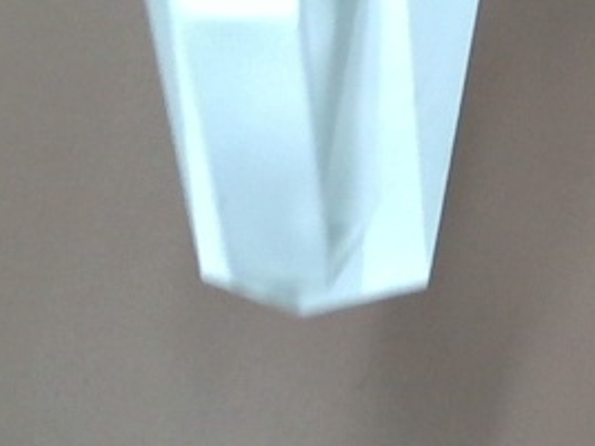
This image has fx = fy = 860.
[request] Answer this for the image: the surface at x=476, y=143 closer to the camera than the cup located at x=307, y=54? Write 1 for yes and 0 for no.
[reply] 0
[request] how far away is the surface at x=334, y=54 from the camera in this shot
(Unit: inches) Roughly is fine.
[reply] 9 in.
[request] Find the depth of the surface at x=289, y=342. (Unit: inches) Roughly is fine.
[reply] Maybe 23 in.
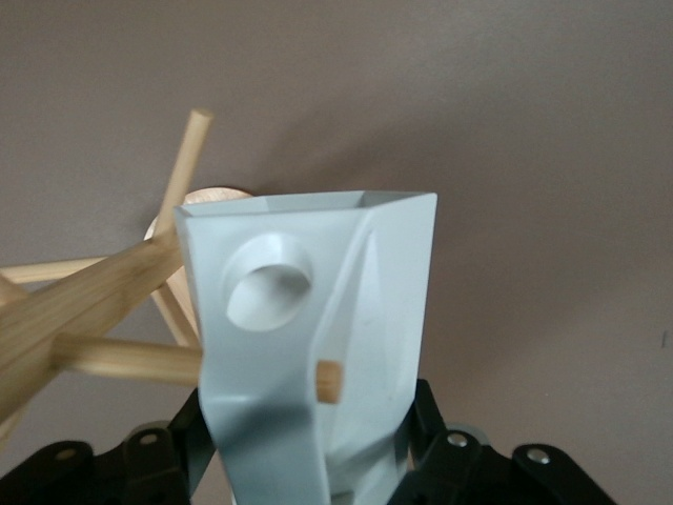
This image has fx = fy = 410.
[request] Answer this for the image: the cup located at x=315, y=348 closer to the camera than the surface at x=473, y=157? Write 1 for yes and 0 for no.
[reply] 1
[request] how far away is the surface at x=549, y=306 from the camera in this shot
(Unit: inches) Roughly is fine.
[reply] 16 in.
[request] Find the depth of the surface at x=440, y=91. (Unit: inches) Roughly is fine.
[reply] Maybe 14 in.
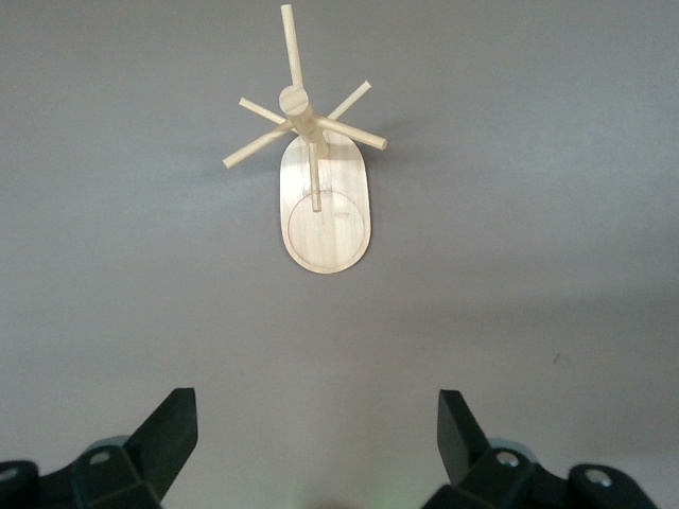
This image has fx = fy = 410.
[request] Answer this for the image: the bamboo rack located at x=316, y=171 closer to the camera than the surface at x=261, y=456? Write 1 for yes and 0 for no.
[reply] 1
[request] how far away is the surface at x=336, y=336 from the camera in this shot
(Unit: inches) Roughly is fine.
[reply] 26 in.
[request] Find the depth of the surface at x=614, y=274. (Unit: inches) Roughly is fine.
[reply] Maybe 25 in.
